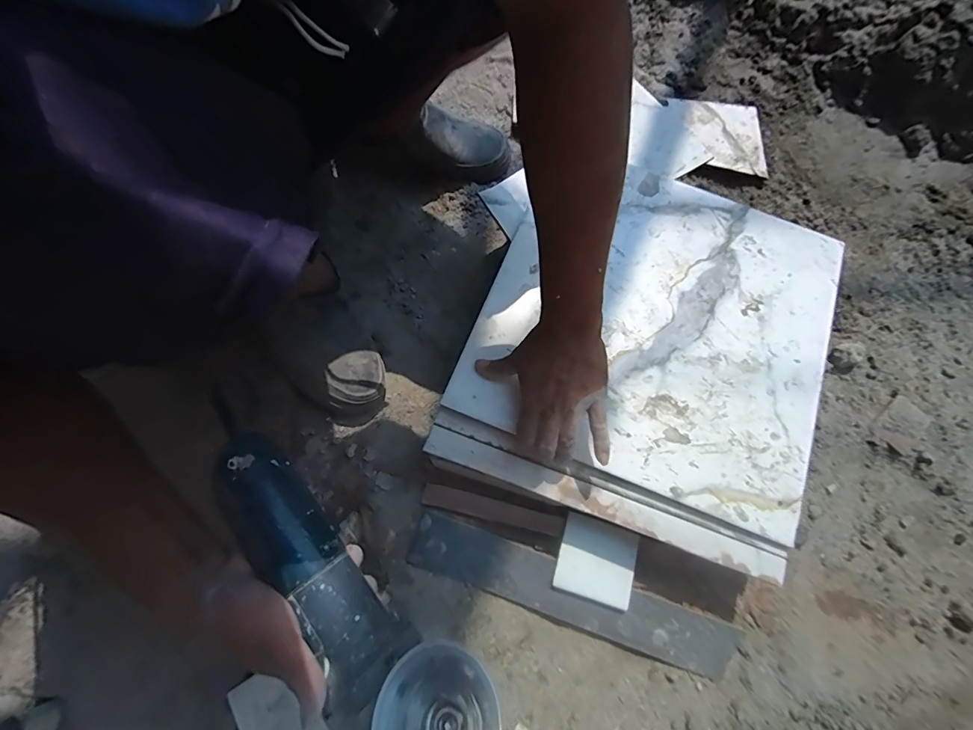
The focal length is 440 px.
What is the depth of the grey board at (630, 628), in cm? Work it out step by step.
Opposite edges: (415, 533), (730, 658)
True size: about 39.1 cm
Apparent size = sqrt((730 - 415)^2 + (658 - 533)^2) = 339 px
Depth = focal length * true size / apparent size = 440 * 39.1 / 339 = 50.7 cm
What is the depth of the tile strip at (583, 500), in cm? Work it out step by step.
Opposite edges: (429, 429), (780, 583)
True size: about 41.2 cm
Apparent size = sqrt((780 - 429)^2 + (583 - 429)^2) = 383 px
Depth = focal length * true size / apparent size = 440 * 41.2 / 383 = 47.3 cm
